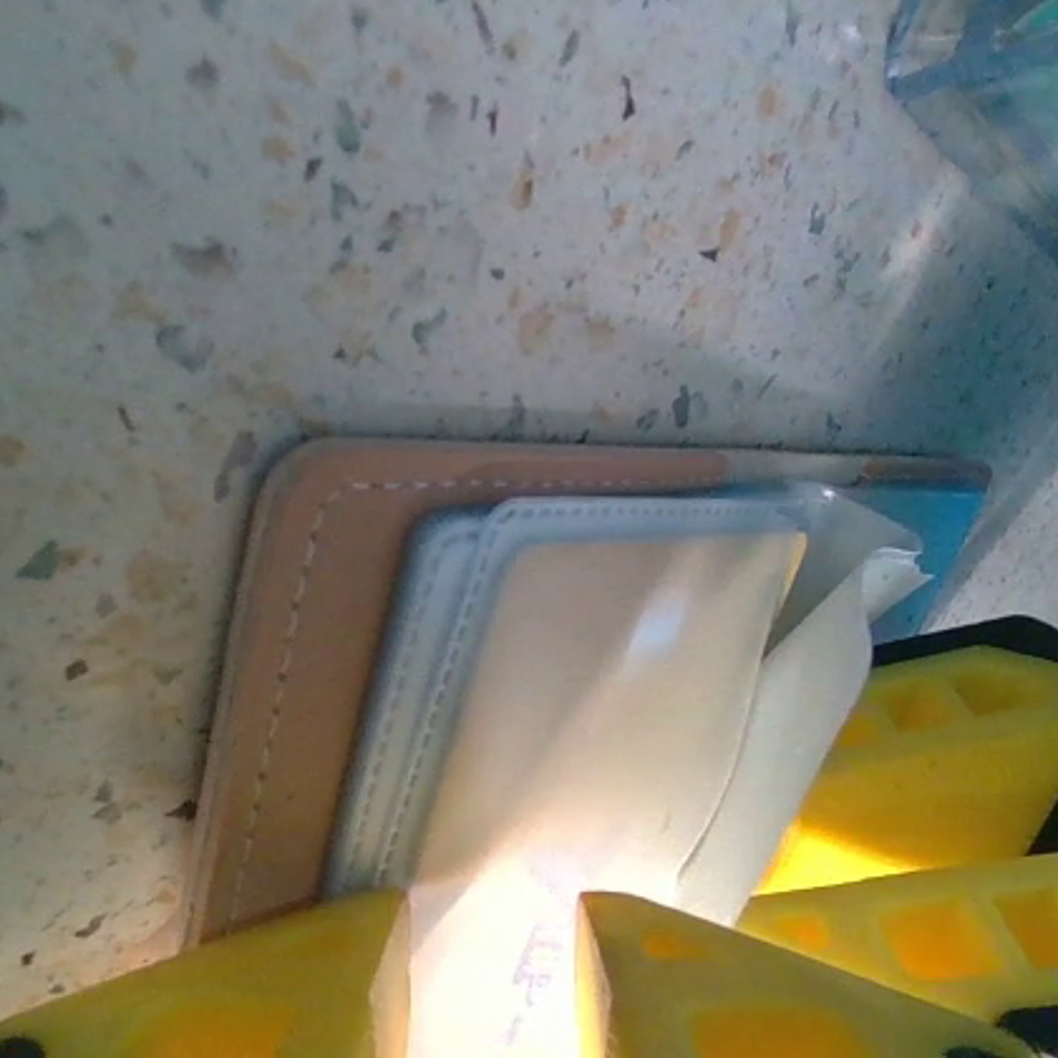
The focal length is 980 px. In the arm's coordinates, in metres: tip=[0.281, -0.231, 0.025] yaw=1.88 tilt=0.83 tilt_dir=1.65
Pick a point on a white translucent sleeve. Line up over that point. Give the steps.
White translucent sleeve: at (605, 711)
Where the gripper would land: (439, 898)
Error right in the picture: about 0.023 m
Error up in the picture: about 0.010 m
Picture right, in the arm's axes = (cos(yaw), sin(yaw)) = (cos(1.88), sin(1.88)) = (-0.304, 0.953)
Picture up, in the arm's axes = (-sin(yaw), cos(yaw)) = (-0.953, -0.304)
Move = error right * picture right + error up * picture up = 0.023 * (-0.304, 0.953) + 0.010 * (-0.953, -0.304) = (-0.017, 0.019) m
New position = tip + move = (0.281, -0.231) + (-0.017, 0.019) = (0.264, -0.212) m
Length of the move = sqrt((-0.017)^2 + 0.019^2) = 0.025 m
Lined up before the move (within 0.02 m)? 0.025 >= 0.02, so no
